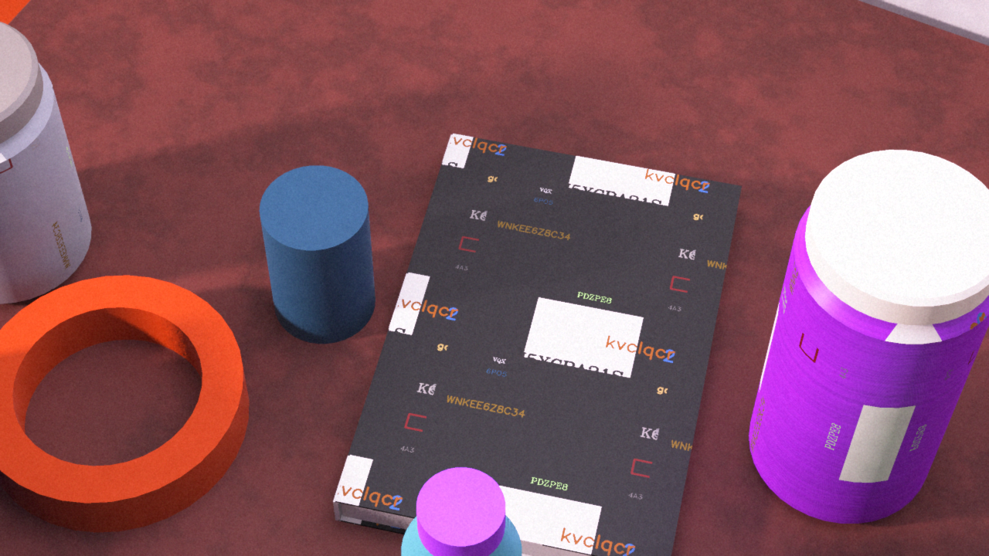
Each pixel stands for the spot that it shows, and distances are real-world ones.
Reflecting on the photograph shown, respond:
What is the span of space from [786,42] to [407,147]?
0.638ft

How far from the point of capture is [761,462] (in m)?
0.72

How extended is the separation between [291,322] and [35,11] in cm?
23.8

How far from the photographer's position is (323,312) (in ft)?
2.45

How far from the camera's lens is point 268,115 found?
2.758ft

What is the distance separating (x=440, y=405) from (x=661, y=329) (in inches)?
3.93

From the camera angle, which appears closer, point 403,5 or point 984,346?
point 984,346

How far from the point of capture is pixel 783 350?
65.8cm

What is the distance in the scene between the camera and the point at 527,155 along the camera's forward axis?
80.6 cm

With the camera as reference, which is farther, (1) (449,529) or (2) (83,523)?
(2) (83,523)

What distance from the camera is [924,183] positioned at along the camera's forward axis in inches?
24.49

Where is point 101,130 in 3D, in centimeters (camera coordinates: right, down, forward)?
(-18.3, -6.9, 83.4)

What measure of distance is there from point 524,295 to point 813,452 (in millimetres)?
149

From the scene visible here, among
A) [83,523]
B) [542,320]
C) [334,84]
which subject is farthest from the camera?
[334,84]

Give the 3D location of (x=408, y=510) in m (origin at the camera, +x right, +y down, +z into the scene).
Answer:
(-0.034, 0.091, 0.700)

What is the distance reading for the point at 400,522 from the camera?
70.8 cm

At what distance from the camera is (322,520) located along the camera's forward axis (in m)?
0.71

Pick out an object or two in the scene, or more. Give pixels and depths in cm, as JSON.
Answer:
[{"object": "book", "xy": [548, 348], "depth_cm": 74.5}, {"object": "cylinder", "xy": [319, 253], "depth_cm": 71.3}]
